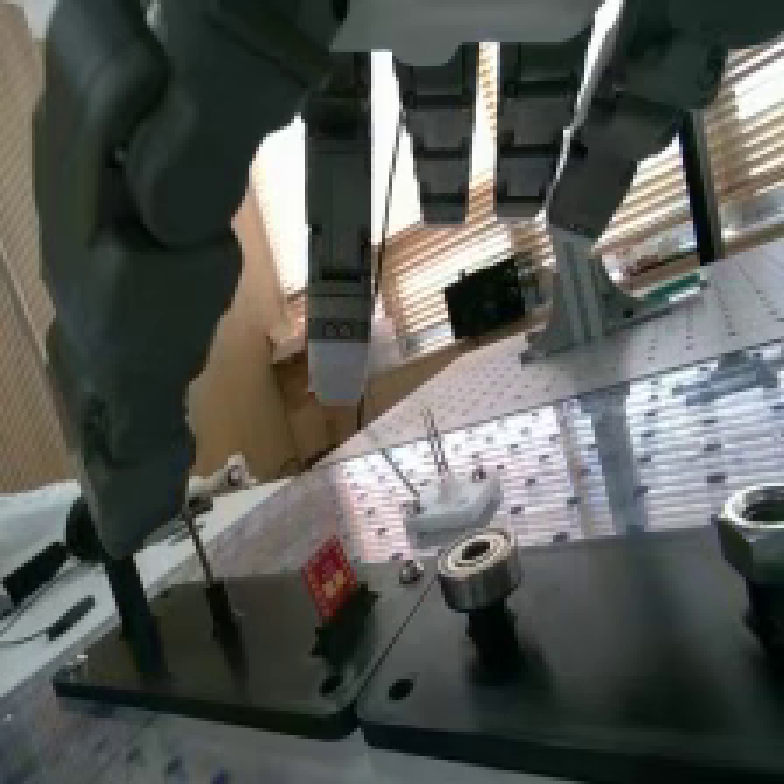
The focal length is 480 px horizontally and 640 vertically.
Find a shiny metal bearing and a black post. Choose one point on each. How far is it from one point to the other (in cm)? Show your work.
Shiny metal bearing: at (481, 568), depth ~ 12.7 cm
Black post: at (694, 155), depth ~ 163.5 cm
Offset across the image ~ 119.1 cm
Depth offset = 163.5 - 12.7 = 150.8 cm
Total distance = sqrt(offset across the image**2 + depth offset**2) = sqrt(119.1**2 + 150.8**2) = 192.2 cm
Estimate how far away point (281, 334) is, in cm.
362.7
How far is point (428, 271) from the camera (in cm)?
306.0
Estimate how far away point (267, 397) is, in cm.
341.7
